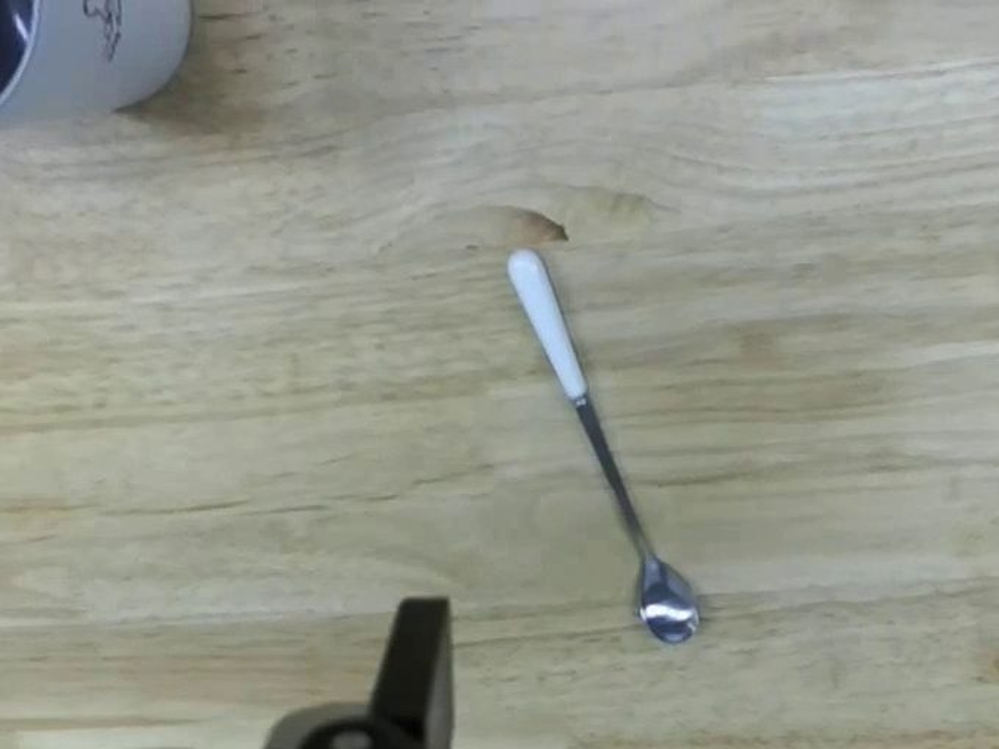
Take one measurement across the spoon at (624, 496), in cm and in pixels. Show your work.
Real size ≈ 17.4 cm
Edges: (530, 249), (681, 643)
Size in pixels = √((681 − 530)² + (643 − 249)²) = 422 px
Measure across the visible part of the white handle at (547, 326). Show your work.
Real size ≈ 6.2 cm
Edges: (519, 252), (576, 401)
Size in pixels = √((576 − 519)² + (401 − 252)²) = 160 px
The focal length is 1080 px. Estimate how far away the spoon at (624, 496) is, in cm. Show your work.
Distance = focal length × real size / size in pixels = 1080 × 17.4 / 422 = 44.5 cm
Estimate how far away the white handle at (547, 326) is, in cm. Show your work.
Distance = focal length × real size / size in pixels = 1080 × 6.2 / 160 = 41.9 cm
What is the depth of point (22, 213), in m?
0.42
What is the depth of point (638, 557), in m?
0.46
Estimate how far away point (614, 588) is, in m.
0.46
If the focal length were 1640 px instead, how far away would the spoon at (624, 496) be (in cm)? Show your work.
Distance = focal length × real size / size in pixels = 1640 × 17.4 / 422 = 67.6 cm
